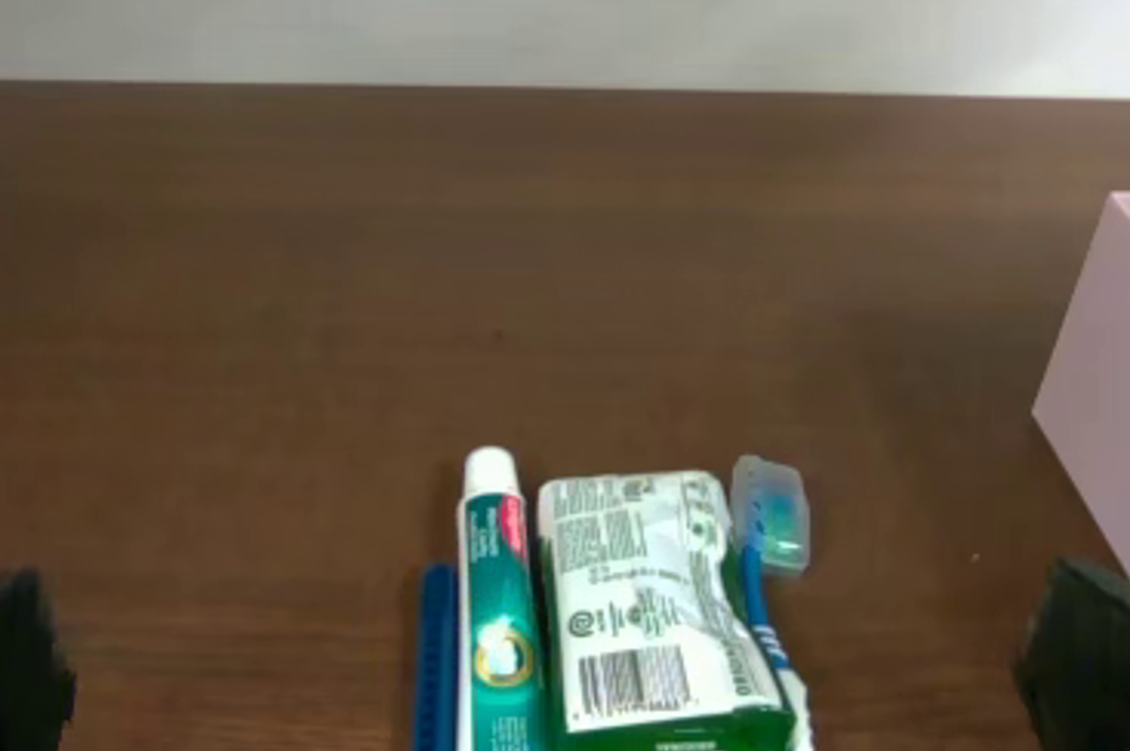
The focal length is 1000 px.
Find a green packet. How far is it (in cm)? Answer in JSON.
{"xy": [669, 709], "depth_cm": 23.4}
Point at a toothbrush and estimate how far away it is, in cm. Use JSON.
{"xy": [768, 487], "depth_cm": 32.0}
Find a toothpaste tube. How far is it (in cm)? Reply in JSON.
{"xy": [494, 567], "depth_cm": 28.2}
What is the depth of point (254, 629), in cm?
29.0
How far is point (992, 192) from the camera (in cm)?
51.6
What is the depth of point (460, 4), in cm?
59.9
